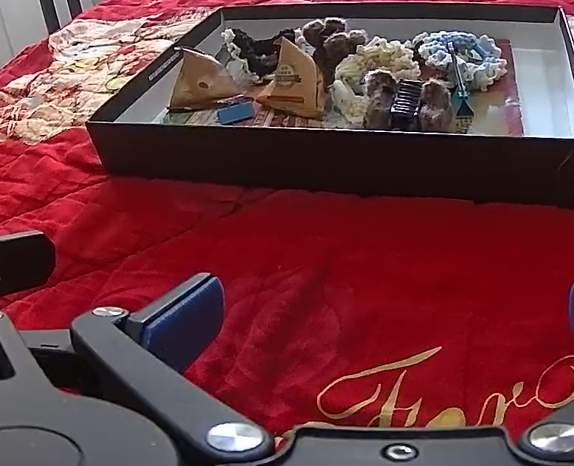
What distance separates the spot at pixel <131, 177> from the camera? Use centimetres.
Roughly 37.0 cm
How far are the spot at pixel <392, 340> and the spot at pixel <131, 177> from each other? Use centimetres.
Roughly 22.2 cm
Find the depth of the spot at pixel <450, 32>. Use centimetres.
Roughly 38.6 cm
Between the spot at pixel <287, 157> and the spot at pixel <450, 32>, what's the distance? Use centimetres.
Roughly 18.1 cm
depth from camera for the spot at pixel <287, 157>
Use centimetres.
Roughly 31.1 cm
Of the spot at pixel <405, 87> and the spot at pixel <493, 355>, which lies nearer to the camera?
The spot at pixel <493, 355>
Please verify whether the lens is less than 10 cm from the spot at pixel <392, 340>.
Nope
